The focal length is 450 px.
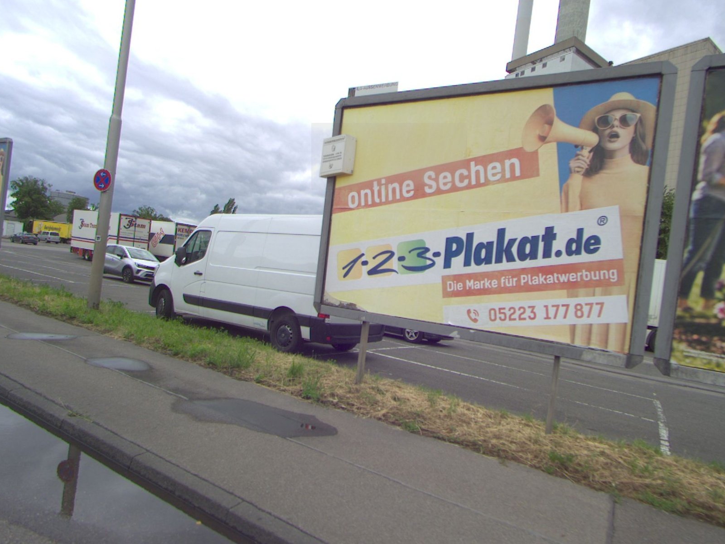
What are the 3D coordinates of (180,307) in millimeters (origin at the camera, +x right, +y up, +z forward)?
(-3877, -732, 9564)

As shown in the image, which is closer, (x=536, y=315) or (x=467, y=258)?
(x=536, y=315)

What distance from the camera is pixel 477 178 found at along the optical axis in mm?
5012

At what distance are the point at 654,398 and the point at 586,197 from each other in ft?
22.6

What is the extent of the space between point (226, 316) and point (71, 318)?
8.57 feet

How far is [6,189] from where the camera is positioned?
37.8ft

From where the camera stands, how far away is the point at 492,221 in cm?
491

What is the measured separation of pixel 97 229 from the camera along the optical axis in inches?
1448

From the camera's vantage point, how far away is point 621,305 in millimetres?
4198

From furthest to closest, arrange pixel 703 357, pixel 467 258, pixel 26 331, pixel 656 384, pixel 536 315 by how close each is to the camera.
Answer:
pixel 656 384 → pixel 26 331 → pixel 467 258 → pixel 536 315 → pixel 703 357

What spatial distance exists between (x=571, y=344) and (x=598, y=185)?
60.4 inches

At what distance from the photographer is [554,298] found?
14.8ft

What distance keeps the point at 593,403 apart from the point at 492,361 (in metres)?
3.51

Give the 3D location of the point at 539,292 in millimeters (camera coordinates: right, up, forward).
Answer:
(1826, -201, 4589)

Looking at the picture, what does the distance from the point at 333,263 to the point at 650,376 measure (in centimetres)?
1238

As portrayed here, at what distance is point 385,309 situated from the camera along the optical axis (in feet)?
18.0

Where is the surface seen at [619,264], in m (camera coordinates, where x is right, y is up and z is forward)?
(2.45, 0.06, 4.24)

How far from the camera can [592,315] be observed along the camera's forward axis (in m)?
4.32

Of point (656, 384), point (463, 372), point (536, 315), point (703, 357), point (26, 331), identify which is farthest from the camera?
point (656, 384)

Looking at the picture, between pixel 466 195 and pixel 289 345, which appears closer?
pixel 466 195

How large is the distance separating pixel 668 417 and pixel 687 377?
424 cm

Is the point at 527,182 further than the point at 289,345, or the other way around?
the point at 289,345

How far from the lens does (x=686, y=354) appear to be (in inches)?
154
